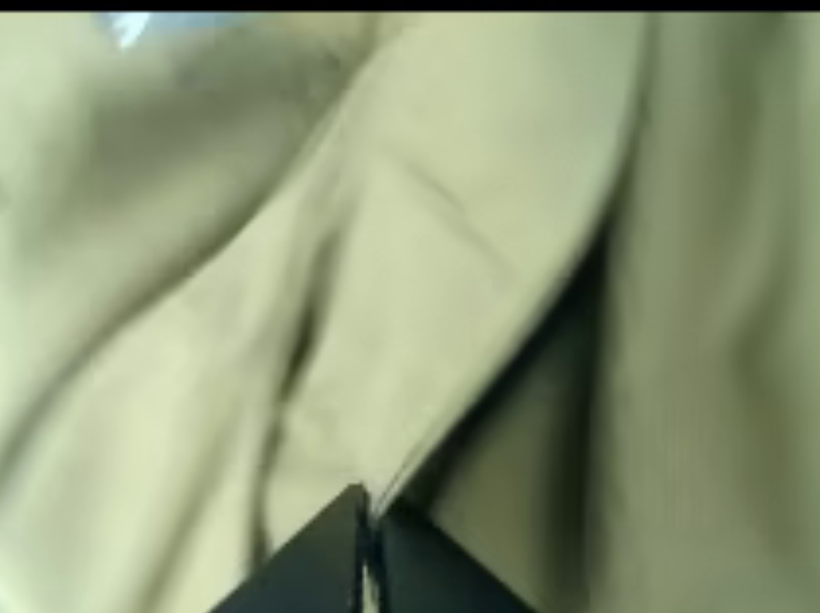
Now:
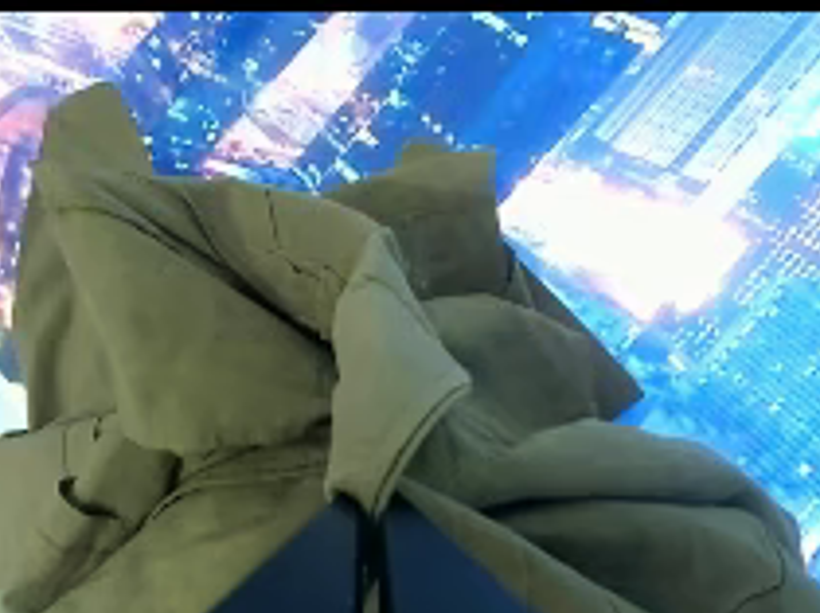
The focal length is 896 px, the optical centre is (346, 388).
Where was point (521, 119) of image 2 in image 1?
out of view
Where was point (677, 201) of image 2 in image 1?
out of view
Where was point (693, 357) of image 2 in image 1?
out of view
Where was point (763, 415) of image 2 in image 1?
out of view
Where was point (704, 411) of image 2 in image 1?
out of view
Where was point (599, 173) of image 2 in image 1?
out of view
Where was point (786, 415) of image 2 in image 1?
out of view
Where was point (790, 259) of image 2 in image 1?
out of view
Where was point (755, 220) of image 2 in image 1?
out of view
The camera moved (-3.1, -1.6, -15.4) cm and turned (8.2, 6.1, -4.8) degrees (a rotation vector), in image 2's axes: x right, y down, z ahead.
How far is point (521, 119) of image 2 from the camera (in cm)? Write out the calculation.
Match in image 1: out of view, so can't triangulate
Depth by eye ≈ 60.0 cm
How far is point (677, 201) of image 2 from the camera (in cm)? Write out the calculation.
Match in image 1: out of view, so can't triangulate
Depth by eye ≈ 55.3 cm
